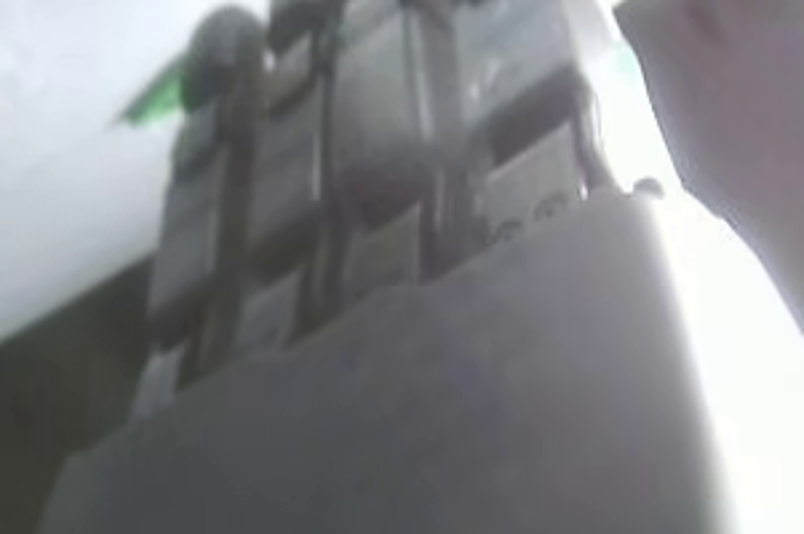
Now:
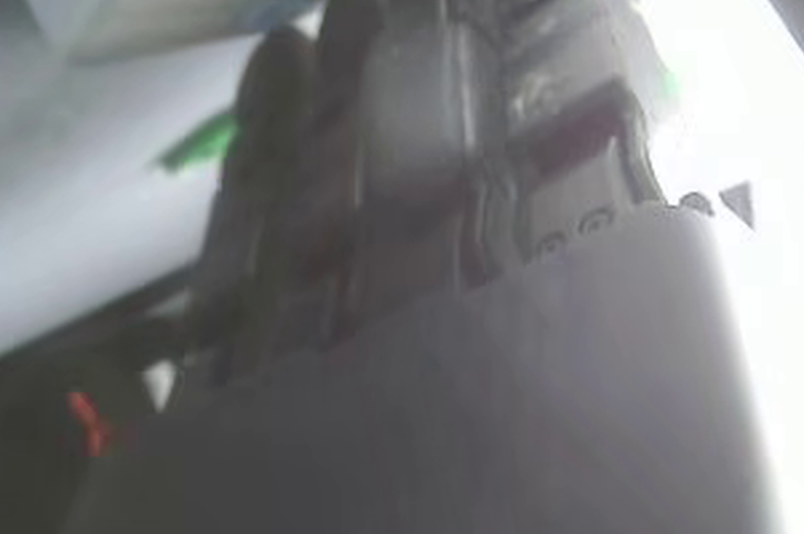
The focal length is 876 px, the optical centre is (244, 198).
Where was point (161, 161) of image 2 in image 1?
[124, 116]
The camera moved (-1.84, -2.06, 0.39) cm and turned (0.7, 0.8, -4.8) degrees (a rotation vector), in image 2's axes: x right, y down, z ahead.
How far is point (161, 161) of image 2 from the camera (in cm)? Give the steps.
In image 1: (124, 116)
Lens distortion: small
Without the rotation = (124, 116) rotated by (-0.7, -0.8, 4.8) degrees = (119, 116)
Disparity in y = 116 - 161 = -45 px
Pixels from centre = 116 - 198 = -82 px
Depth = (focal length · move down - pixels from centre · move ahead) / disparity = (876 · (-2.06) - (-82) · 0.39) / (-45) = (-1804.56 - (-31.98)) / (-45) = -1772.58 / (-45) = 39.4 cm
